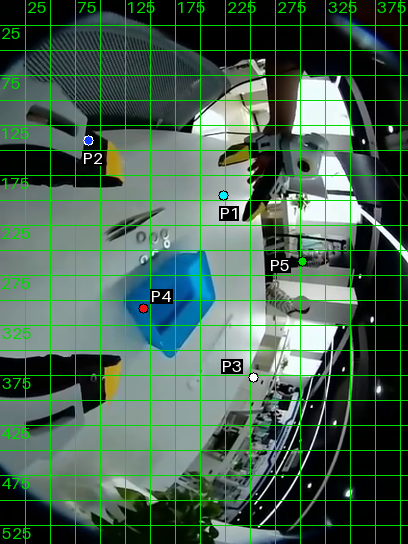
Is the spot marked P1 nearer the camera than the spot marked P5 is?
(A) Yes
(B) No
(A) Yes
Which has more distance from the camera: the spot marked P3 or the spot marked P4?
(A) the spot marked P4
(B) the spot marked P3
(B) the spot marked P3
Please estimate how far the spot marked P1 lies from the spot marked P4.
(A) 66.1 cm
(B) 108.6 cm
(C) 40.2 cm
(C) 40.2 cm
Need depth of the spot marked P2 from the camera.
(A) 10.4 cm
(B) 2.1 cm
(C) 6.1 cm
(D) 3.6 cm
(C) 6.1 cm
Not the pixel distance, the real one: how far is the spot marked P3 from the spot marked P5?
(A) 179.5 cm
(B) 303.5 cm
(A) 179.5 cm
